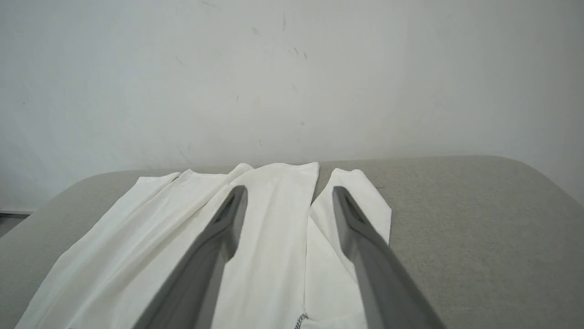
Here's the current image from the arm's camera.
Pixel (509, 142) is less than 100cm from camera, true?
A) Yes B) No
A)
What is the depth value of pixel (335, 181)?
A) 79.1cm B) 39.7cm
B)
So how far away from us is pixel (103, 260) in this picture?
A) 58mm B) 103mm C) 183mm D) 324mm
D)
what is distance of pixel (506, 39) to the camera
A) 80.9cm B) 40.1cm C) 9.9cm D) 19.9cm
B)
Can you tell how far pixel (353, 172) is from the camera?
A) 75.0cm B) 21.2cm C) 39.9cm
C)
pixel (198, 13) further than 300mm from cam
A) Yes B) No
A)
